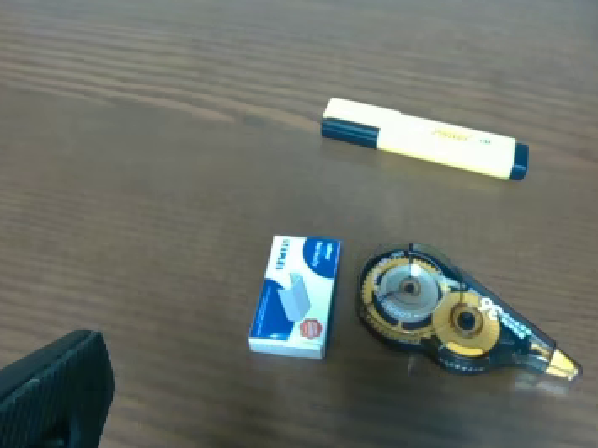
Teleop here, how wide is the highlighter so I can set the jaws, in millimeters? Digits only. -> 23
wondering how long the highlighter is
Answer in millimeters. Digits only. -> 115
